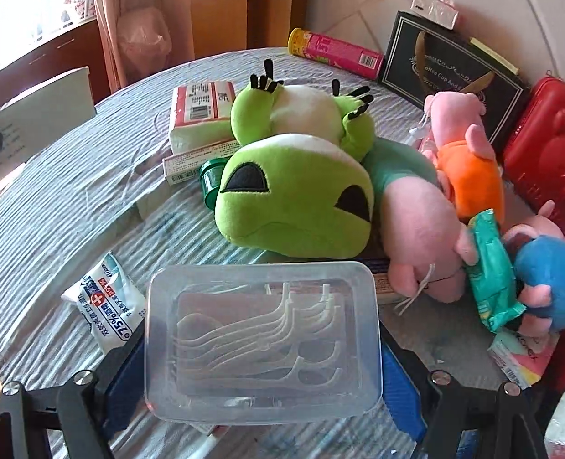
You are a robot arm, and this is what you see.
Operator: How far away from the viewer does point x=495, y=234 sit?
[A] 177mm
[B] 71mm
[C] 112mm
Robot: [A]
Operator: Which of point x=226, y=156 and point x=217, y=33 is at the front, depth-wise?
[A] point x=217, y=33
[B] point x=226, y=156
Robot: [B]
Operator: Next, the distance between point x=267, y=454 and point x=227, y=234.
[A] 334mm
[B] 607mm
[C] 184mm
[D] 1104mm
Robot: [C]
